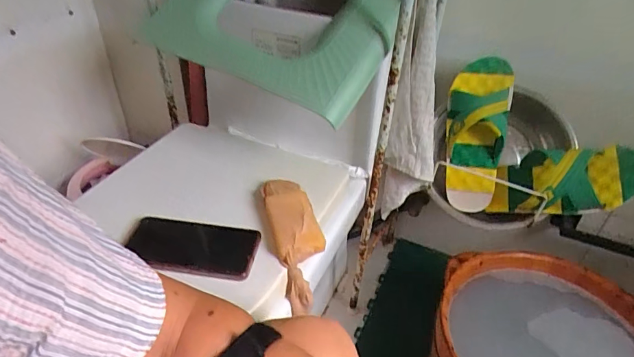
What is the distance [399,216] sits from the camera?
1084mm

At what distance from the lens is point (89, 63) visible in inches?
34.46

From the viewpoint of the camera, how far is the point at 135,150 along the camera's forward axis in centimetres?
77.7

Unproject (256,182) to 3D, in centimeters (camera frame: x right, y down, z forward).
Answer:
(-9.3, 0.6, 66.0)

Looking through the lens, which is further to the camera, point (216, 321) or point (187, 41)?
point (187, 41)

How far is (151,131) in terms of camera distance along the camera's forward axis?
1004 millimetres

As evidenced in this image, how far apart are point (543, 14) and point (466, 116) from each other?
32.6cm

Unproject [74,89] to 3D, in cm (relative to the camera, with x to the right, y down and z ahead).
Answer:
(-46.8, -17.2, 83.4)

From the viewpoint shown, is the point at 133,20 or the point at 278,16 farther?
the point at 133,20

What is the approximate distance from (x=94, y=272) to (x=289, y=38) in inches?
20.24

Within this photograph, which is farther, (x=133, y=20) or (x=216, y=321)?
(x=133, y=20)

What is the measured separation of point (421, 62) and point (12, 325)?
0.604 metres

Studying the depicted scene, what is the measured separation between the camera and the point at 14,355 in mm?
219

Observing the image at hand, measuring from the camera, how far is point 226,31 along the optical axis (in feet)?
2.500

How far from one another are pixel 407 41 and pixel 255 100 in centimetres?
32.0

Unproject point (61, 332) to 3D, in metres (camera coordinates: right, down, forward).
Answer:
(-0.134, 0.080, 0.226)

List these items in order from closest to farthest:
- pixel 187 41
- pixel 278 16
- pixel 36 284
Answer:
pixel 36 284, pixel 278 16, pixel 187 41

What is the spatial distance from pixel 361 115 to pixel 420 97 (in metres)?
0.100

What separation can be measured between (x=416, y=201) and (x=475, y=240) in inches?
7.43

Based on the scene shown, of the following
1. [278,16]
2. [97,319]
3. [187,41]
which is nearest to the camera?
[97,319]

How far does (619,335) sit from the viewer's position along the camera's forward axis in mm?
685

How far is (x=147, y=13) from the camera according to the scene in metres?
0.752

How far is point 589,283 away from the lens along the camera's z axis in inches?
29.80
